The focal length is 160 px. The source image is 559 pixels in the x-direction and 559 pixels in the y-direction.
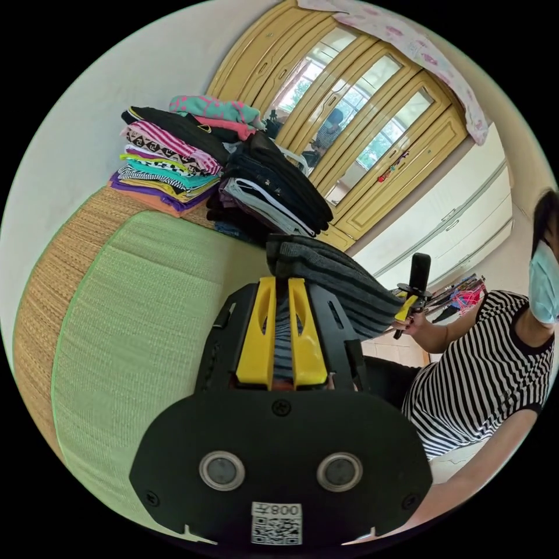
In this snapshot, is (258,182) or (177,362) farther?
(258,182)

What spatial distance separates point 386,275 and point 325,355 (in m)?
2.674

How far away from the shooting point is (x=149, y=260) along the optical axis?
370mm

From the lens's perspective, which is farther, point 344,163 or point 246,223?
point 344,163

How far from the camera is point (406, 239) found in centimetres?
159.4

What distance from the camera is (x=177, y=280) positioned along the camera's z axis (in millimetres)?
391

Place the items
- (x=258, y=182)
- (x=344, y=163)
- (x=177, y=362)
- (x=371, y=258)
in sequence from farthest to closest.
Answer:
1. (x=371, y=258)
2. (x=344, y=163)
3. (x=258, y=182)
4. (x=177, y=362)

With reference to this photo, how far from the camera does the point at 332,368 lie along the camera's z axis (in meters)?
0.064

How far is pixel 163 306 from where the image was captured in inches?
13.40

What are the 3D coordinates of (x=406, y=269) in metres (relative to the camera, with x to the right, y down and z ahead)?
(1.872, -0.232, 2.056)

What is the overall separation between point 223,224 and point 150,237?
0.827ft

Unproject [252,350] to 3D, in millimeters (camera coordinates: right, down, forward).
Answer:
(-15, 31, 73)

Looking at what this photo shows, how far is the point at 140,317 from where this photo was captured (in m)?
0.295

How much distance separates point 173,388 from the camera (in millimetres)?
263

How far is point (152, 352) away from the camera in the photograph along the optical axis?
27.6cm

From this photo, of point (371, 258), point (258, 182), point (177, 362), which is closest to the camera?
point (177, 362)

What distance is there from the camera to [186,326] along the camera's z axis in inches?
13.76

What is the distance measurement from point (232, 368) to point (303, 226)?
57.5 centimetres

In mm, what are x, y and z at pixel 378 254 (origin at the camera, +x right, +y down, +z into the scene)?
(1245, -400, 1914)

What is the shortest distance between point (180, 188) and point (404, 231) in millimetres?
2030

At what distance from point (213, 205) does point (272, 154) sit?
0.853ft

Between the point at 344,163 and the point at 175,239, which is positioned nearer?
the point at 175,239

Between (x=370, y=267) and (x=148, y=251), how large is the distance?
2.450 meters
